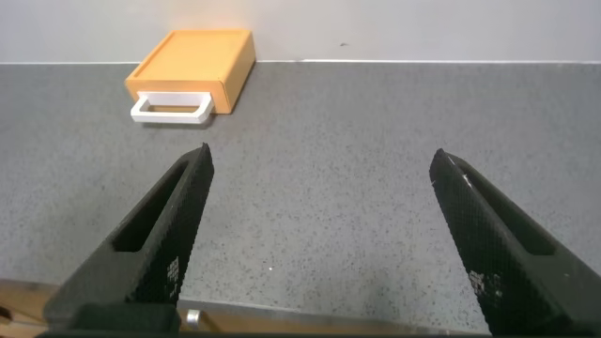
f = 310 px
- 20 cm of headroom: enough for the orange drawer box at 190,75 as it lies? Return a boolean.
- true
